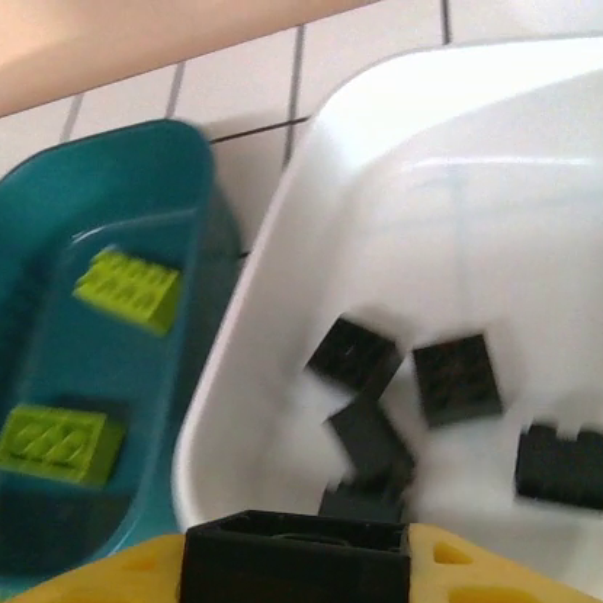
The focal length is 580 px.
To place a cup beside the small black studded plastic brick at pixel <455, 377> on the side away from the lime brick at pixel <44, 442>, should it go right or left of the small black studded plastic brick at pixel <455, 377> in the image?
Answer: right
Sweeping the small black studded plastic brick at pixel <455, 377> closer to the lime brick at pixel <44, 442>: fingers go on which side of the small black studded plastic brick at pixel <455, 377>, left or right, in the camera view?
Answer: right
